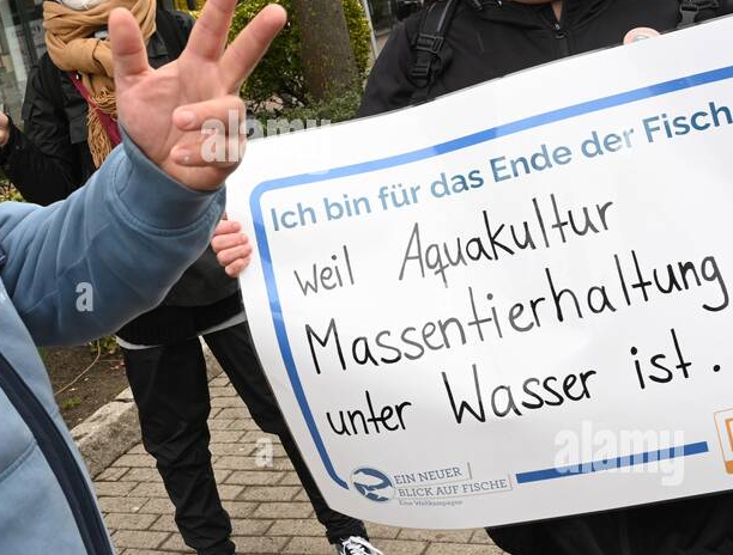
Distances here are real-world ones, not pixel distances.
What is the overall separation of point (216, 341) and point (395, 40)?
1.51m

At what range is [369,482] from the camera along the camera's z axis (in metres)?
2.29

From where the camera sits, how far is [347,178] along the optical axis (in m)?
2.23

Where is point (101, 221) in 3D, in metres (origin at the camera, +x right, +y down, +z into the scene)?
(-0.42, -0.09, 1.63)

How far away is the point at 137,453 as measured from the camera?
5.12m

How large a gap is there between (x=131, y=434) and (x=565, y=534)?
340 centimetres

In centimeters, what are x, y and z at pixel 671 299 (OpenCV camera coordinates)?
(58, 4, 208)

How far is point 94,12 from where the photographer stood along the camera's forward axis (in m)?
3.23

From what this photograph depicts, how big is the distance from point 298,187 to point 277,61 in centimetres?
774

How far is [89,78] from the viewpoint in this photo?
336 cm

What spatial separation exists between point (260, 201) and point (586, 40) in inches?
30.7

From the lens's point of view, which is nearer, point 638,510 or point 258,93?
point 638,510

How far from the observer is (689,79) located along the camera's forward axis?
207 centimetres

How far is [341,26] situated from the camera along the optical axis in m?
8.97

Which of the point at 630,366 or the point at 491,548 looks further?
the point at 491,548

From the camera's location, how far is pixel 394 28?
245 cm

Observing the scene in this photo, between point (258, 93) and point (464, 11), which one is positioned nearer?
point (464, 11)

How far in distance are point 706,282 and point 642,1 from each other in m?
0.65

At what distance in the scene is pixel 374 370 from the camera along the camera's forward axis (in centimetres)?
220

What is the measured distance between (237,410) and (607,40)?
3.57 metres

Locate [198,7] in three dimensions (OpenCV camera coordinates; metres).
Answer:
(-3.01, -4.84, 18.26)

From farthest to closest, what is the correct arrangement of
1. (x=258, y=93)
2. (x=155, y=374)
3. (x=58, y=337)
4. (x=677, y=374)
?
1. (x=258, y=93)
2. (x=155, y=374)
3. (x=677, y=374)
4. (x=58, y=337)

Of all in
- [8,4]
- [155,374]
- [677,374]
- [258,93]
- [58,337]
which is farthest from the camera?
[8,4]
